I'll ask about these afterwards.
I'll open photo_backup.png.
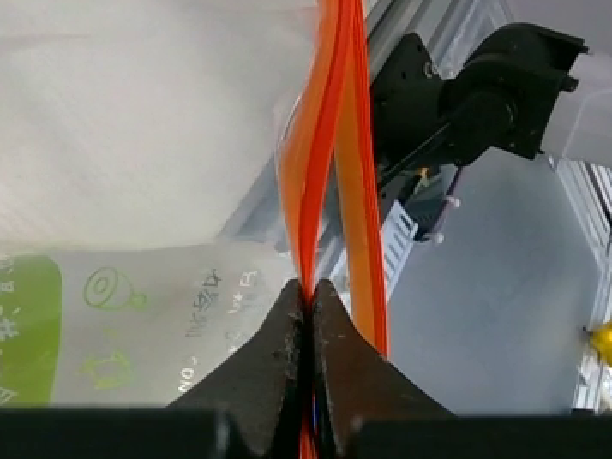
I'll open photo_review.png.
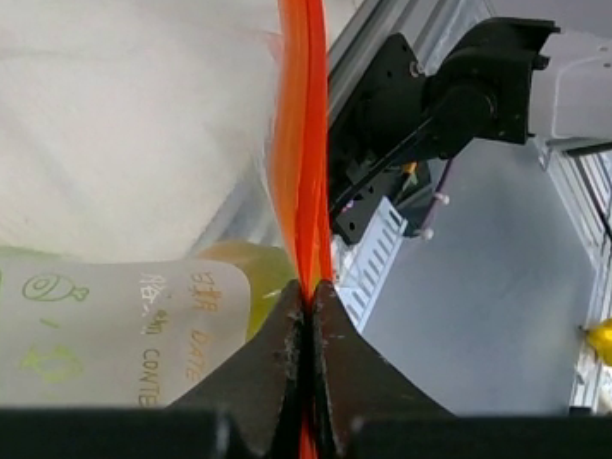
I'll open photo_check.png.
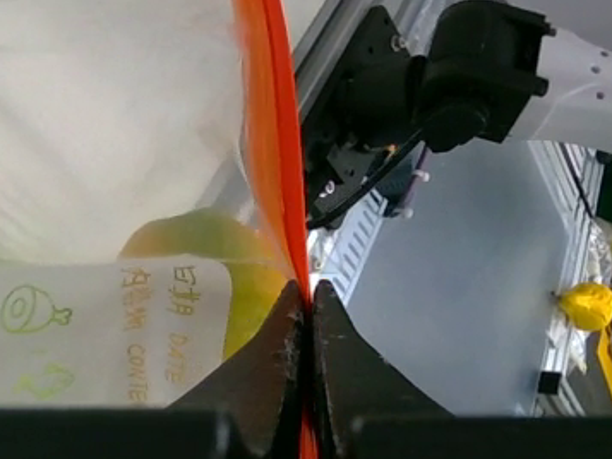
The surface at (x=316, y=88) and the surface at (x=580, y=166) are 63.8cm apart.
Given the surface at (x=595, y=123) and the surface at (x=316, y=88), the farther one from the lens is the surface at (x=316, y=88).
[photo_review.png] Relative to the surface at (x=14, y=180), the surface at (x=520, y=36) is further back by 11.1cm.
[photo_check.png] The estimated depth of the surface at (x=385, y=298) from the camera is 55.2cm.
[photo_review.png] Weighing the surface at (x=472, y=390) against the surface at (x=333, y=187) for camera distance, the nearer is the surface at (x=333, y=187).
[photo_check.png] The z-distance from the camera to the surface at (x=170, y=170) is 38.6cm.
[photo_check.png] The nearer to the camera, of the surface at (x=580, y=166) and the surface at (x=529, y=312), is the surface at (x=529, y=312).
